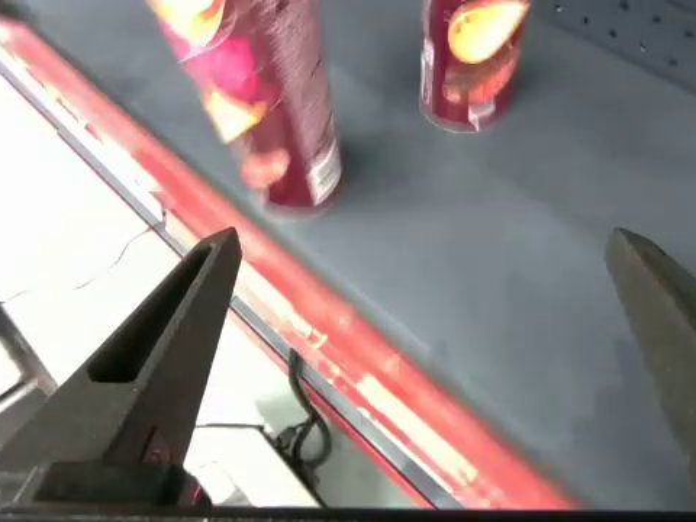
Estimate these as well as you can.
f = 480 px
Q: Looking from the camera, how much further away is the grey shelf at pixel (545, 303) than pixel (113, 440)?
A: About 20.9 cm.
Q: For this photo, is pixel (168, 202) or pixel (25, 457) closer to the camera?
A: Pixel (25, 457).
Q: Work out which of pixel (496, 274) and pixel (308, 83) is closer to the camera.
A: Pixel (308, 83).
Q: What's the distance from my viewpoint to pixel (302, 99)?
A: About 24.0 cm.
